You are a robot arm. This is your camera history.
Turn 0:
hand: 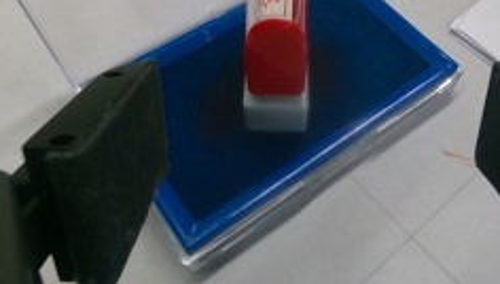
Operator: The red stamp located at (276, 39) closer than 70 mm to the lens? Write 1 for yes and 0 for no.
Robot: 0
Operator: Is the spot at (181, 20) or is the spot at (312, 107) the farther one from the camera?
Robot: Of the spot at (181, 20) and the spot at (312, 107), the one with the larger depth is the spot at (181, 20).
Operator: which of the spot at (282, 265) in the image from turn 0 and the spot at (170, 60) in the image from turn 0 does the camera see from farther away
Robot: Comparing the spot at (282, 265) in the image from turn 0 with the spot at (170, 60) in the image from turn 0, the object at greater depth is the spot at (170, 60) in the image from turn 0.
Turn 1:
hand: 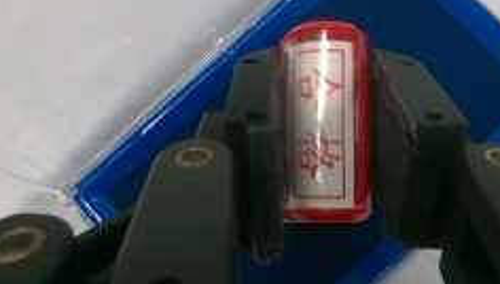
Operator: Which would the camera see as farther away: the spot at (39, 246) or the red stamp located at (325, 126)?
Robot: Between the spot at (39, 246) and the red stamp located at (325, 126), the object deeper in the scene is the red stamp located at (325, 126).
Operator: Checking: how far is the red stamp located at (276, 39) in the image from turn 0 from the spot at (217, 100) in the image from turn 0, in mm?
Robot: Straight-line distance, the red stamp located at (276, 39) in the image from turn 0 to the spot at (217, 100) in the image from turn 0: 53 mm.
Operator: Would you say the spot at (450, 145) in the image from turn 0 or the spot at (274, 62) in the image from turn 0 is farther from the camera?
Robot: Comparing the spot at (274, 62) in the image from turn 0 and the spot at (450, 145) in the image from turn 0, the more distant object is the spot at (450, 145) in the image from turn 0.
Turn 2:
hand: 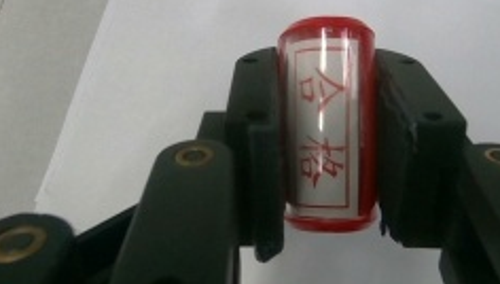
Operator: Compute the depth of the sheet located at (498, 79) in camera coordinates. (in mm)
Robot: The sheet located at (498, 79) appears at a camera distance of 126 mm.
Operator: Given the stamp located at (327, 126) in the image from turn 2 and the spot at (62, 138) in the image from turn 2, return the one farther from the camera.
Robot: Given the stamp located at (327, 126) in the image from turn 2 and the spot at (62, 138) in the image from turn 2, the farther one from the lens is the spot at (62, 138) in the image from turn 2.
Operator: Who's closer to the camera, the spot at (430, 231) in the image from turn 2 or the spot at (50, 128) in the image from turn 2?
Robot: In the comparison between the spot at (430, 231) in the image from turn 2 and the spot at (50, 128) in the image from turn 2, the closer to the camera is the spot at (430, 231) in the image from turn 2.
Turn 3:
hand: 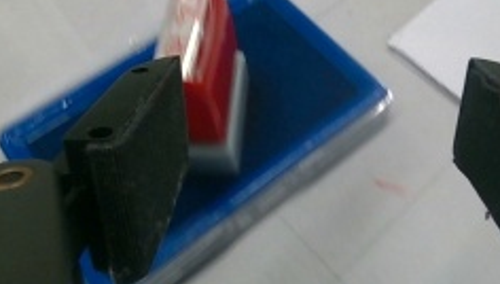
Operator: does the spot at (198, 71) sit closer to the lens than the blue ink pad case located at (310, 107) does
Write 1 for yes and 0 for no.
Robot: 1
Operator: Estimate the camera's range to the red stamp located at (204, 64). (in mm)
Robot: The red stamp located at (204, 64) is at a depth of 155 mm.
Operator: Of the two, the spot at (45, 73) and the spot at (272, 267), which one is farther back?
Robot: Checking the spot at (45, 73) against the spot at (272, 267), the farther from the camera turns out to be the spot at (45, 73).
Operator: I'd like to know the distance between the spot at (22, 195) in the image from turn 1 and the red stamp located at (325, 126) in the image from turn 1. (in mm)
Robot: The actual distance between the spot at (22, 195) in the image from turn 1 and the red stamp located at (325, 126) in the image from turn 1 is close to 117 mm.
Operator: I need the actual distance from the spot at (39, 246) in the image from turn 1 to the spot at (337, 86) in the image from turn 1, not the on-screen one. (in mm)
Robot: The distance separating the spot at (39, 246) in the image from turn 1 and the spot at (337, 86) in the image from turn 1 is roughly 66 mm.
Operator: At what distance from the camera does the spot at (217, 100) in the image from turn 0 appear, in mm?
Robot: The spot at (217, 100) in the image from turn 0 appears at a camera distance of 185 mm.
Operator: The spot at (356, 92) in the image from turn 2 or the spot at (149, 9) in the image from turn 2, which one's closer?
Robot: Out of the spot at (149, 9) in the image from turn 2 and the spot at (356, 92) in the image from turn 2, closest to the camera is the spot at (356, 92) in the image from turn 2.
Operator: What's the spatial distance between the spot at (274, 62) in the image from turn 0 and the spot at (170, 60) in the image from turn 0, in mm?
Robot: The spot at (170, 60) in the image from turn 0 lies at a distance from the spot at (274, 62) in the image from turn 0 of about 64 mm.
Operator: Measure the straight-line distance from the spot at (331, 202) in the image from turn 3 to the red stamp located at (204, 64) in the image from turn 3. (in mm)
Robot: The distance separating the spot at (331, 202) in the image from turn 3 and the red stamp located at (204, 64) in the image from turn 3 is roughly 72 mm.
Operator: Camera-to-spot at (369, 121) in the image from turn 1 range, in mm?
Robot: From where the picture was taken, the spot at (369, 121) in the image from turn 1 is about 105 mm away.
